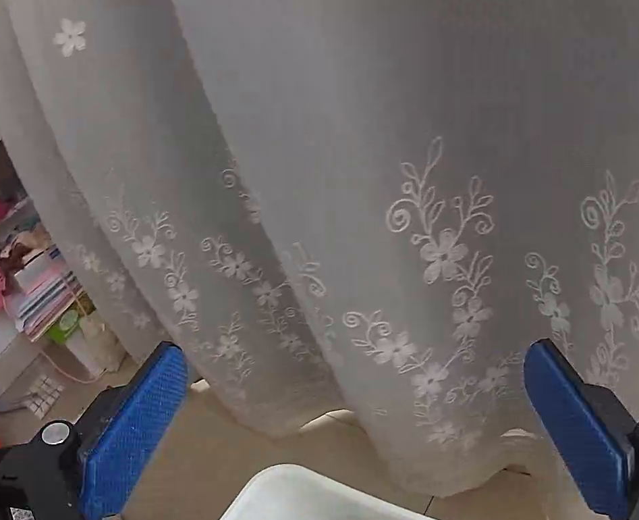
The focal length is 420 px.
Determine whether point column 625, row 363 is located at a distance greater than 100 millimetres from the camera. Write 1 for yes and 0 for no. 1
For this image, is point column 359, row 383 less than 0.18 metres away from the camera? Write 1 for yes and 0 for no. 0
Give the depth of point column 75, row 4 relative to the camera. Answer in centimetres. That's 30.7 centimetres.
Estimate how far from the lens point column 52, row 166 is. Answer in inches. It's 22.6 inches away.
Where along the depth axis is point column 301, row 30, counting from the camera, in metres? I'd estimate 0.205 metres.
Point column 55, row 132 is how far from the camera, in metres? 0.398 metres, roughly.
